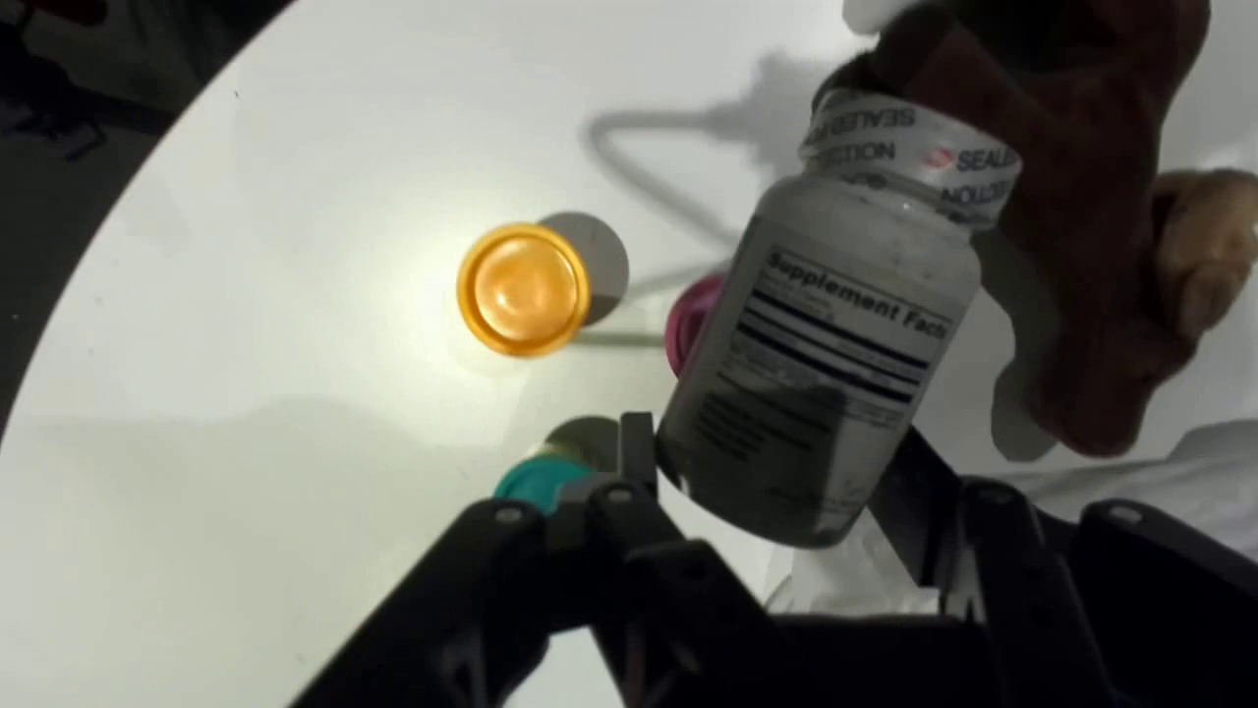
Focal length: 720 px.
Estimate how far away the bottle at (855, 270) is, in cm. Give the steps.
True size ≈ 7.6 cm
Edge pixels: (730, 522), (935, 112)
Size in the image = √((935 − 730)² + (522 − 112)²) = 458 px
Depth = focal length × true size / size in the image = 720 × 7.6 / 458 = 11.9 cm
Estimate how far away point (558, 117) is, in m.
0.31
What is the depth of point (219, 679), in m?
0.36
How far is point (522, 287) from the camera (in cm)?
27.7
